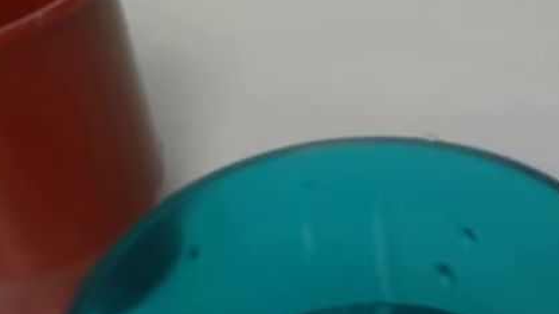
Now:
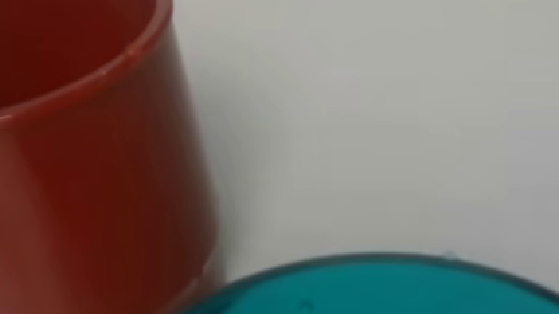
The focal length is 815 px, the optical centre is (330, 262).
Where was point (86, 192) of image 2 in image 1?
[34, 128]
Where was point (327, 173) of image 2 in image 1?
[267, 127]
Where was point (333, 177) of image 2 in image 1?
[274, 130]
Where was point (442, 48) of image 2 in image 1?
[377, 10]
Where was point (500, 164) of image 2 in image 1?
[430, 116]
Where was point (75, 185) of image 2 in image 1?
[23, 121]
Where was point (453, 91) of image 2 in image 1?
[387, 50]
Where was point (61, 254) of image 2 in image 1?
[11, 188]
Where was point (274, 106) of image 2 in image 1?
[216, 65]
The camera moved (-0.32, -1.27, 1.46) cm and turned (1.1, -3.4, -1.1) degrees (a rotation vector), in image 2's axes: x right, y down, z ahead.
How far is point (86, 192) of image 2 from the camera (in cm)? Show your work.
Same point in image 1: (34, 128)
Lens distortion: small
With the camera's turn undone = (34, 128) rotated by (-1.1, 3.4, 1.1) degrees = (91, 141)
Parallax in y = 141 - 192 = -51 px
Pixels from centre = 141 - 262 = -121 px
Depth = (focal length * move down - pixels from centre * move ahead) / parallax = (815 * (-1.27) - (-121) * 1.46) / (-51) = (-1035.05 - (-176.66)) / (-51) = -858.39 / (-51) = 16.8 cm
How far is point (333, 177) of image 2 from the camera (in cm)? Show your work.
Same point in image 1: (274, 130)
Lens distortion: small
With the camera's turn undone = (274, 130) rotated by (-1.1, 3.4, 1.1) degrees = (325, 146)
Parallax in y = 146 - 177 = -31 px
Pixels from centre = 146 - 262 = -116 px
Depth = (focal length * move down - pixels from centre * move ahead) / parallax = (815 * (-1.27) - (-116) * 1.46) / (-31) = (-1035.05 - (-169.36)) / (-31) = -865.69 / (-31) = 27.9 cm
